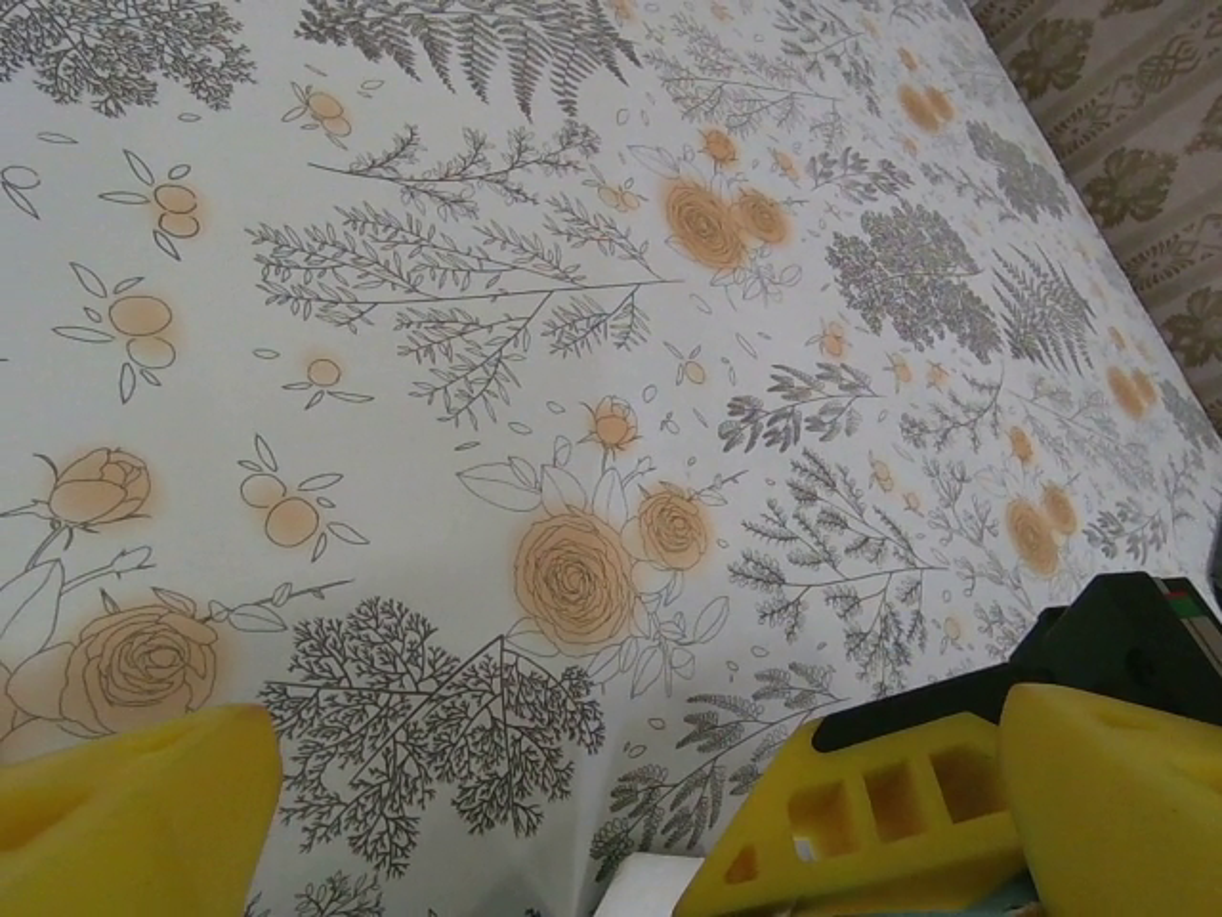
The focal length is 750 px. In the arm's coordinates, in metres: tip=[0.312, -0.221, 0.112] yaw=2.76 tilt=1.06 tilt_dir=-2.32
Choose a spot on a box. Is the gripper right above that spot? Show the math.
Box: at (646, 889)
Where the gripper would land: (397, 792)
Offset right in the picture ≈ 0.060 m
Offset up in the picture ≈ -0.020 m
Picture right, in the arm's axes = (cos(yaw), sin(yaw)) = (cos(2.76), sin(2.76)) = (-0.928, 0.372)
Picture up, in the arm's axes = (-sin(yaw), cos(yaw)) = (-0.372, -0.928)
Move = offset right × picture right + offset up × picture up = 0.060 × (-0.928, 0.372) + (-0.020) × (-0.372, -0.928) = (-0.048, 0.041) m
New position = tip + move = (0.312, -0.221) + (-0.048, 0.041) = (0.264, -0.180) m
Length of the move = √((-0.048)² + 0.041²) = 0.063 m
Lined up (within 0.02 m)? 0.063 ≥ 0.02, so no
